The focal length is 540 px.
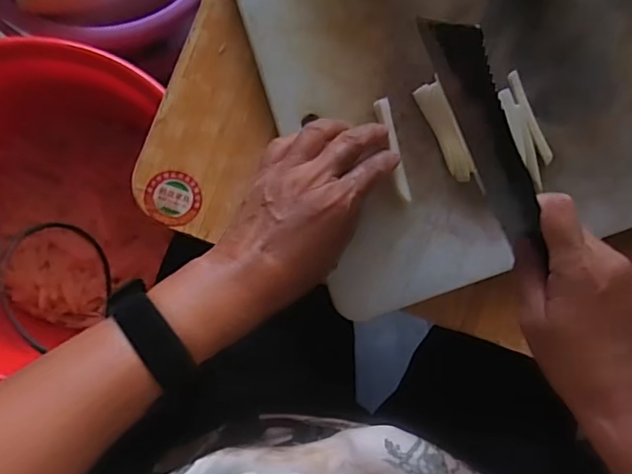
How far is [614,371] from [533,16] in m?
0.29

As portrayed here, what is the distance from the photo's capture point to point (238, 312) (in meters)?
0.32

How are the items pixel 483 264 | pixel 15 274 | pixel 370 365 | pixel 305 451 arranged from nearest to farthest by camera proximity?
pixel 305 451 < pixel 483 264 < pixel 370 365 < pixel 15 274

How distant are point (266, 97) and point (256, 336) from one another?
0.631ft

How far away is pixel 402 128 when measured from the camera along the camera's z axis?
412mm

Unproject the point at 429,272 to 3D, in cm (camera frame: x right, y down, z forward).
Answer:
(8.7, 2.7, 40.6)

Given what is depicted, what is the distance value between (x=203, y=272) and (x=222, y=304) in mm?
23

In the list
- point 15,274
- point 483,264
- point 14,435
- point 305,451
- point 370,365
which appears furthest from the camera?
point 15,274

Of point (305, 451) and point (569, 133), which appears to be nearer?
point (305, 451)

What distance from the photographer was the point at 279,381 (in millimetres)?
460

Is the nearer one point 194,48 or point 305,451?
point 305,451

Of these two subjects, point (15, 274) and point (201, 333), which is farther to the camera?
point (15, 274)

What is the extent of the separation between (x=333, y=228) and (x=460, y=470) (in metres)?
0.18

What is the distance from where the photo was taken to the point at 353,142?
14.09 inches

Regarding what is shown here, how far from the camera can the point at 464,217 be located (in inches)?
16.15

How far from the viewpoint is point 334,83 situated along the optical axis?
408 mm

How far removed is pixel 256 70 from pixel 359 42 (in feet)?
0.27

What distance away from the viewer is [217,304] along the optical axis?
309mm

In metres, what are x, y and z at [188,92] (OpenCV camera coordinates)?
(-0.096, -0.109, 0.415)

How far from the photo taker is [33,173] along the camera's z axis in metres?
0.76

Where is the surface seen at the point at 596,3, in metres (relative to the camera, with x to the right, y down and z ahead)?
(0.231, -0.193, 0.427)

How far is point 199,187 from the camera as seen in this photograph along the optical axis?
413 mm

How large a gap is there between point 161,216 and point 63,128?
1.391 feet
